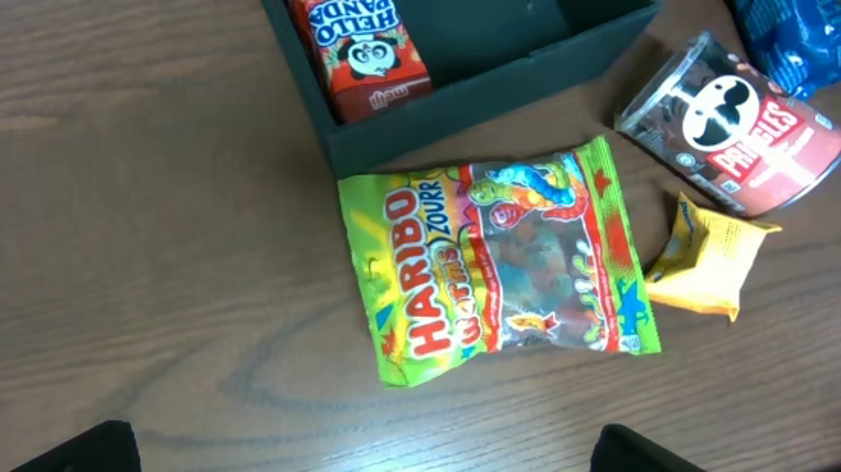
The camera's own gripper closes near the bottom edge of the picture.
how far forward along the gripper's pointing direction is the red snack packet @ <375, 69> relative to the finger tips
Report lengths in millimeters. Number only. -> 245
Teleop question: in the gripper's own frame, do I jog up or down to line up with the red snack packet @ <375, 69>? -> up
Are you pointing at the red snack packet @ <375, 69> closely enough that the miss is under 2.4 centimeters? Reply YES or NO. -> NO
